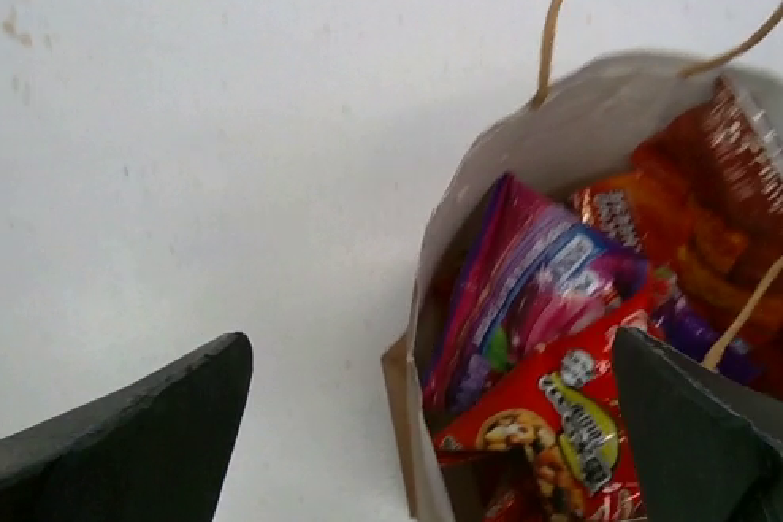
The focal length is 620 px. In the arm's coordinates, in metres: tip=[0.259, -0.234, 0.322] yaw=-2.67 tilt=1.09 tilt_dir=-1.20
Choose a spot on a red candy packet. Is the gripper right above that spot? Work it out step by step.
Red candy packet: pixel (571, 427)
Going straight down, the gripper lands at: (367, 374)
Offset right in the picture ≈ 0.075 m
Offset up in the picture ≈ -0.027 m
Picture right, in the arm's axes = (cos(yaw), sin(yaw)) = (cos(-2.67), sin(-2.67)) = (-0.891, -0.454)
Picture up, in the arm's axes = (-sin(yaw), cos(yaw)) = (0.454, -0.891)
Move = offset right × picture right + offset up × picture up = 0.075 × (-0.891, -0.454) + (-0.027) × (0.454, -0.891) = (-0.079, -0.010) m
New position = tip + move = (0.259, -0.234) + (-0.079, -0.010) = (0.180, -0.244) m
Length of the move = √((-0.079)² + (-0.010)²) = 0.080 m
Lined up (within 0.02 m)? 0.080 ≥ 0.02, so no
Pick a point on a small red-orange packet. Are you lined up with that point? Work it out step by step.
Small red-orange packet: pixel (622, 208)
Going straight down, the gripper lands at: (367, 374)
Offset right in the picture ≈ 0.119 m
Offset up in the picture ≈ 0.080 m
Picture right, in the arm's axes = (cos(yaw), sin(yaw)) = (cos(-2.67), sin(-2.67)) = (-0.891, -0.454)
Picture up, in the arm's axes = (-sin(yaw), cos(yaw)) = (0.454, -0.891)
Move = offset right × picture right + offset up × picture up = 0.119 × (-0.891, -0.454) + 0.080 × (0.454, -0.891) = (-0.070, -0.125) m
New position = tip + move = (0.259, -0.234) + (-0.070, -0.125) = (0.189, -0.359) m
Length of the move = √((-0.070)² + (-0.125)²) = 0.143 m
Lined up (within 0.02 m)? 0.143 ≥ 0.02, so no
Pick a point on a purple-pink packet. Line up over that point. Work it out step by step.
Purple-pink packet: pixel (528, 284)
Going straight down, the gripper lands at: (367, 374)
Offset right in the picture ≈ 0.068 m
Offset up in the picture ≈ 0.038 m
Picture right, in the arm's axes = (cos(yaw), sin(yaw)) = (cos(-2.67), sin(-2.67)) = (-0.891, -0.454)
Picture up, in the arm's axes = (-sin(yaw), cos(yaw)) = (0.454, -0.891)
Move = offset right × picture right + offset up × picture up = 0.068 × (-0.891, -0.454) + 0.038 × (0.454, -0.891) = (-0.043, -0.065) m
New position = tip + move = (0.259, -0.234) + (-0.043, -0.065) = (0.216, -0.299) m
Length of the move = √((-0.043)² + (-0.065)²) = 0.078 m
Lined up before the move (within 0.02 m)? 0.078 ≥ 0.02, so no
